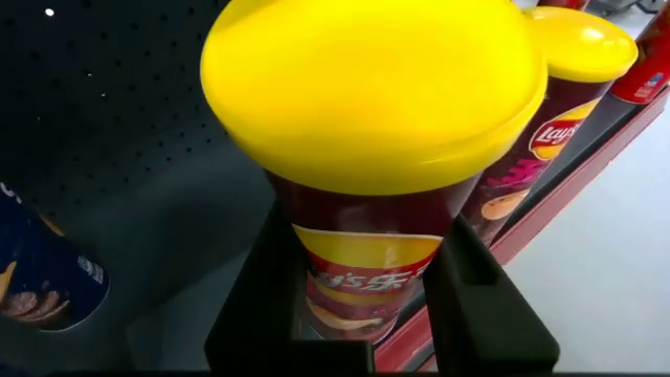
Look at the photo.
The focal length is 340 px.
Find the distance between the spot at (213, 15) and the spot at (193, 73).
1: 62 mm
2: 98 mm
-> 1
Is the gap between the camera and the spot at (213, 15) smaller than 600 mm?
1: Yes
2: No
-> 1
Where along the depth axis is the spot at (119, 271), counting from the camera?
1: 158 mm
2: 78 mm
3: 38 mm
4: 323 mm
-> 4
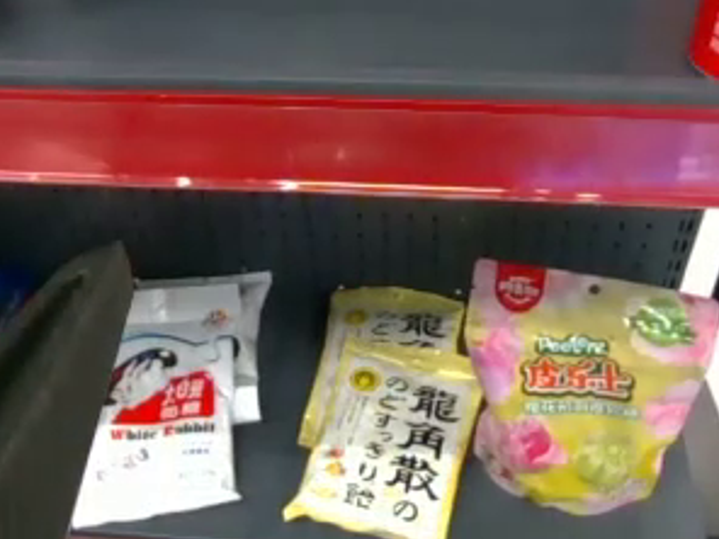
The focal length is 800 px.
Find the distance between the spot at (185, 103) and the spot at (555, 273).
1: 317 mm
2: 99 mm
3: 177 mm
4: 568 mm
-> 1
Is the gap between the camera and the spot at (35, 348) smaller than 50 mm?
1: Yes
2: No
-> 2
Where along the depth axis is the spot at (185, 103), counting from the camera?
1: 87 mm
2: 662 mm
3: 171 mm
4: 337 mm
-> 4
